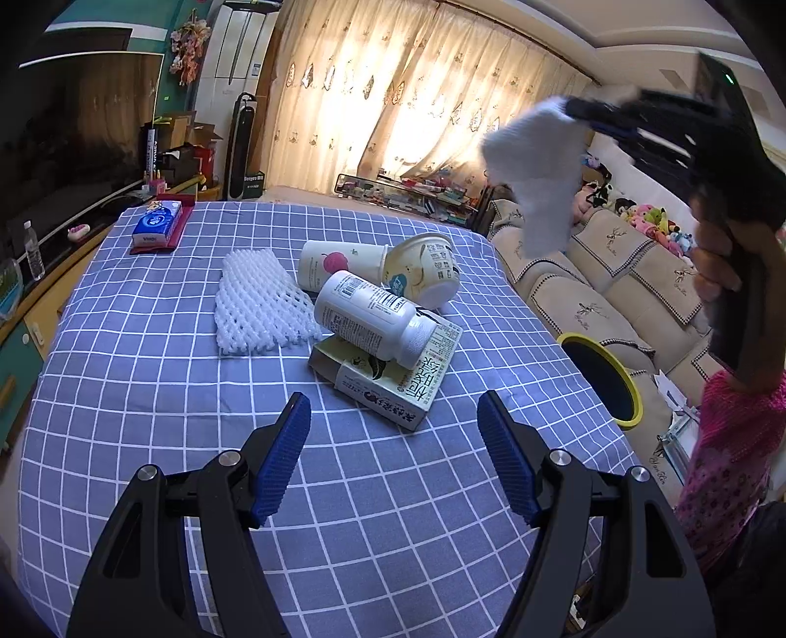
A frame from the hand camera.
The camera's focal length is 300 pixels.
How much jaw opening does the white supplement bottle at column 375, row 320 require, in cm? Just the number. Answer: 4.4
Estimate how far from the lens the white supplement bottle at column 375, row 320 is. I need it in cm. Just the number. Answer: 20.2
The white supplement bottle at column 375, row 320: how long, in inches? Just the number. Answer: 3.2
